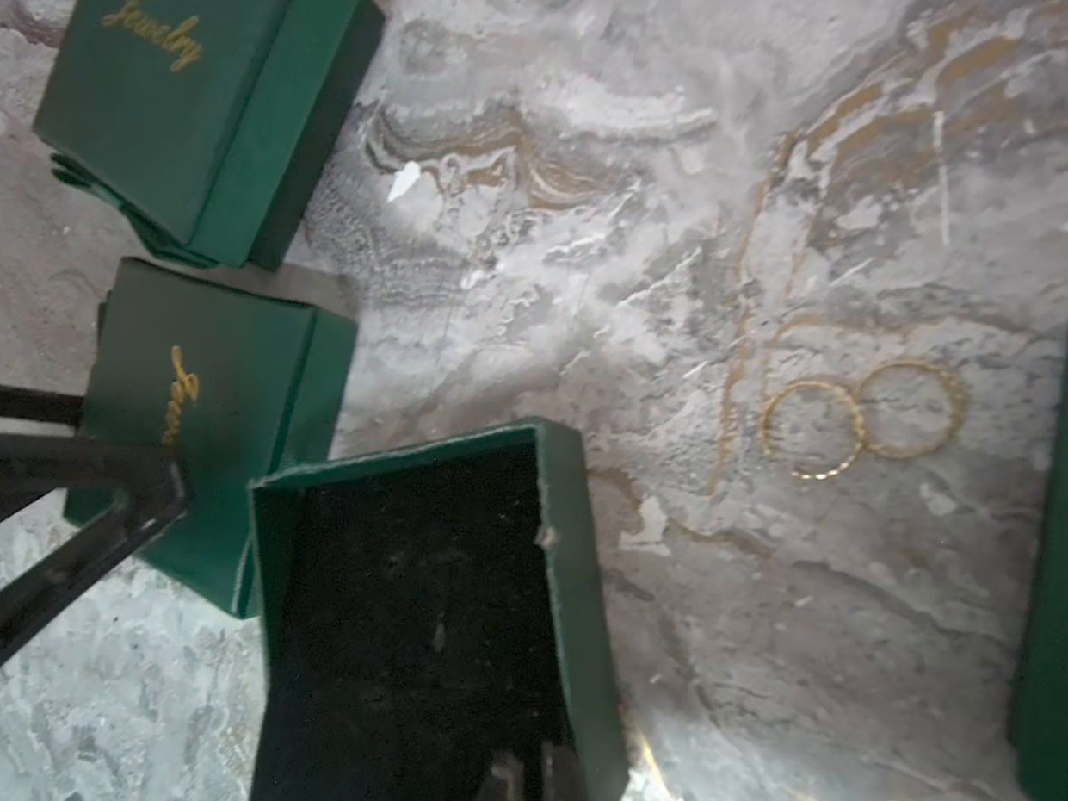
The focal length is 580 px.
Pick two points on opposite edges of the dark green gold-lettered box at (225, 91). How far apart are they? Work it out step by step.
Physical size ≈ 8.5 cm
Opposite edges: (66, 33), (338, 133)
Apparent size = √((338 − 66)² + (133 − 33)²) = 290 px
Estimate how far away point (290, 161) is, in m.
0.167
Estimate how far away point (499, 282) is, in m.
0.161
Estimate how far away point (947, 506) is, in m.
0.121
